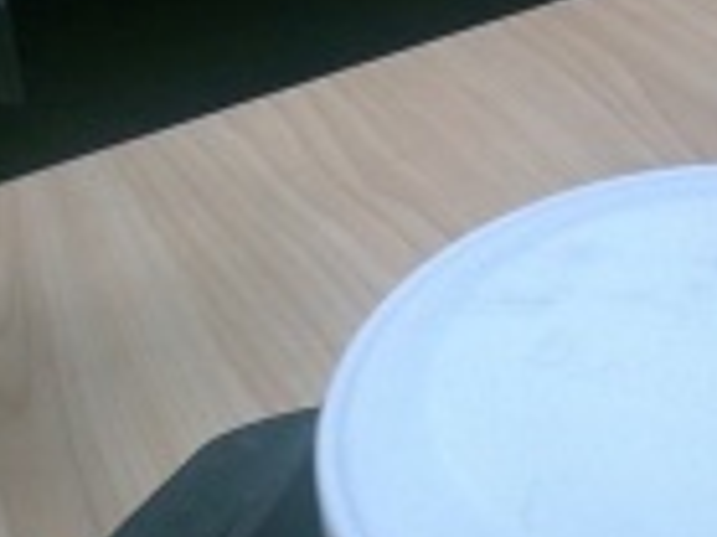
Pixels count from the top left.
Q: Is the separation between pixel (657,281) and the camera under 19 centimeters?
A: Yes.
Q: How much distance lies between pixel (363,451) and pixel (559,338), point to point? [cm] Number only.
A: 1.8
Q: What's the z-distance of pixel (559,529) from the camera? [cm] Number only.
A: 7.3
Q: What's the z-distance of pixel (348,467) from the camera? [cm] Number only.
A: 8.2
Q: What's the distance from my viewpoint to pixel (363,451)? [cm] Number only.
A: 8.3
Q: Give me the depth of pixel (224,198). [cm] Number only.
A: 47.9
